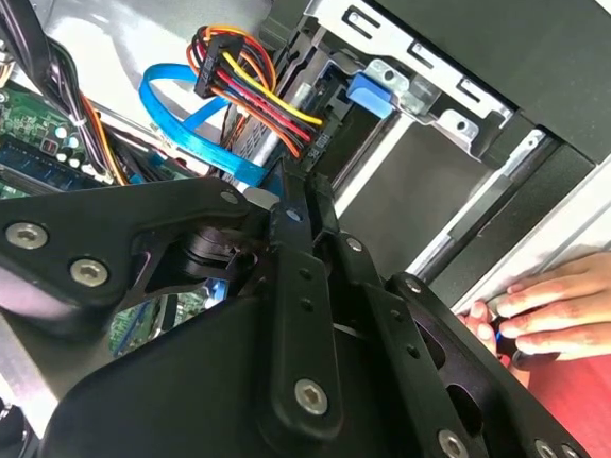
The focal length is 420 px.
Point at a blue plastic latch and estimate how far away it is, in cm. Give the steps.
Location: (367, 92)
Endpoints: (351, 83), (392, 110)
Apparent span = √((392 − 351)² + (110 − 83)²) = 49 px
Real span ≈ 1.8 cm
Depth = focal length × real span ÷ apparent span = 420 × 1.8 ÷ 49 = 15.4 cm
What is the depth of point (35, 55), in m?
0.180
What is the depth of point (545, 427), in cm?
8.8
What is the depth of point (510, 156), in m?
0.157
